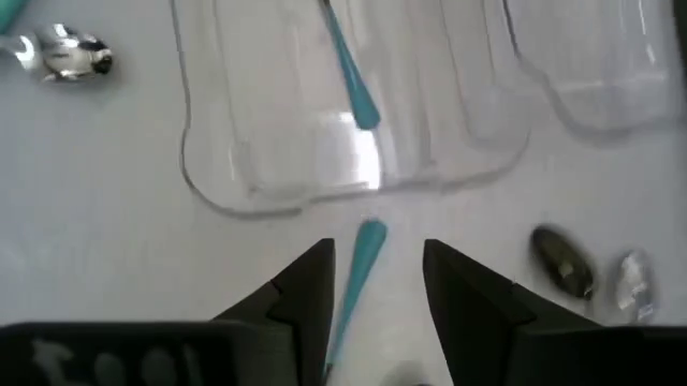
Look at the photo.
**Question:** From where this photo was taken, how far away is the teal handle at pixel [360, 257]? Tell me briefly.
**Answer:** The teal handle at pixel [360, 257] is at a depth of 0.271 m.

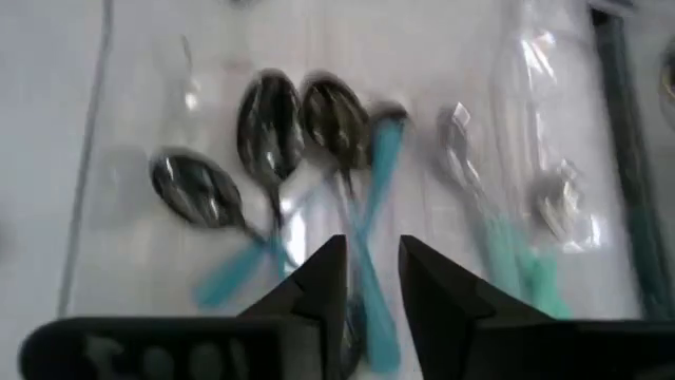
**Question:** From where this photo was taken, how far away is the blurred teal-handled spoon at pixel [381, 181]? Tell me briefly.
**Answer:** The blurred teal-handled spoon at pixel [381, 181] is at a depth of 0.241 m.

